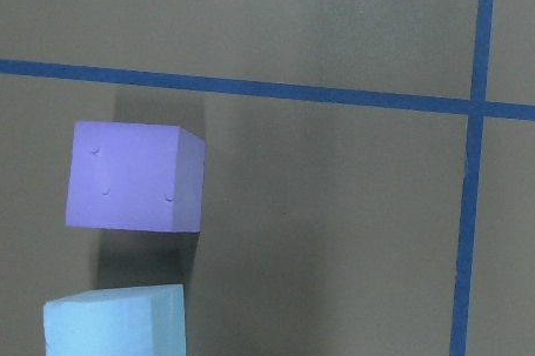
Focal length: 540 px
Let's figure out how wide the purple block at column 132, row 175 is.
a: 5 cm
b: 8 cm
b
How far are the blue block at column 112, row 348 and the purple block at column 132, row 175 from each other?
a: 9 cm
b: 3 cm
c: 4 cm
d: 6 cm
a
